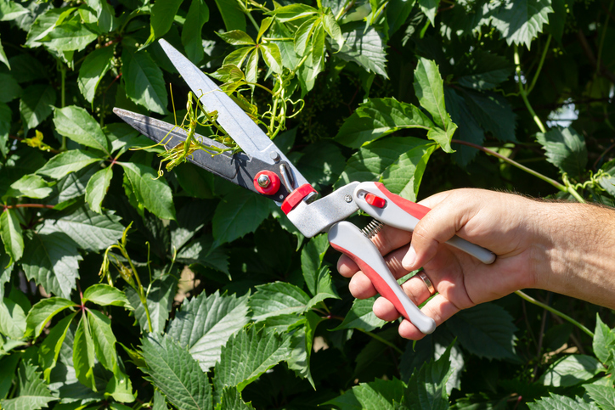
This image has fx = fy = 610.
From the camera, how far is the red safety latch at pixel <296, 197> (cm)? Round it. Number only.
45
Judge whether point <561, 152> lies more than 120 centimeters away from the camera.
no
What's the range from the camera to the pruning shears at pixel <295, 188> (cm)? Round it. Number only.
46
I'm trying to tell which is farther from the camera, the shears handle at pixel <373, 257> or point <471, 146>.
point <471, 146>
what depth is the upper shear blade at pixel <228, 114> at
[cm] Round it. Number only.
46
